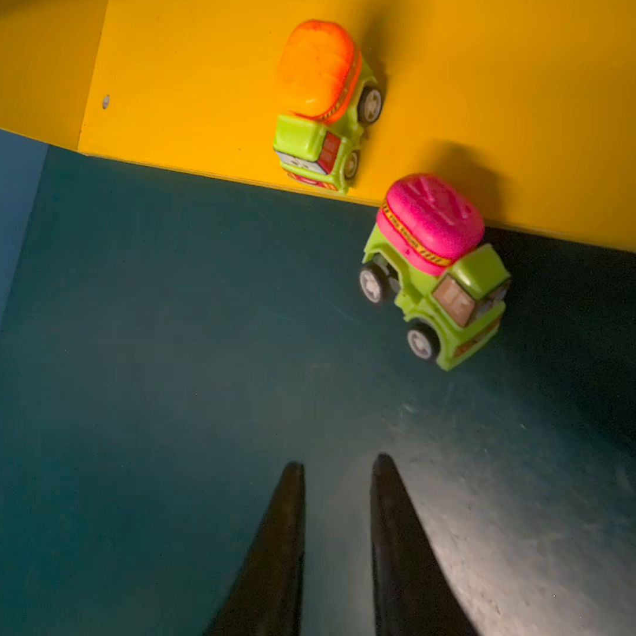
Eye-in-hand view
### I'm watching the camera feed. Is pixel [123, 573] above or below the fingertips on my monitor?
Below

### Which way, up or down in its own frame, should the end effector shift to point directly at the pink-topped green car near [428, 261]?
Up

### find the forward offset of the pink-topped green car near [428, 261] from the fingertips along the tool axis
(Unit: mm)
38 mm

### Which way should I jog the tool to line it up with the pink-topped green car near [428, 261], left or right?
Right

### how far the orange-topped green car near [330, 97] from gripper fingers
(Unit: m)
0.110 m

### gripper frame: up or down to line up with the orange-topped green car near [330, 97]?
Up

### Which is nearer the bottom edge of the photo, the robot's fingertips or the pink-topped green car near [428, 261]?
The robot's fingertips

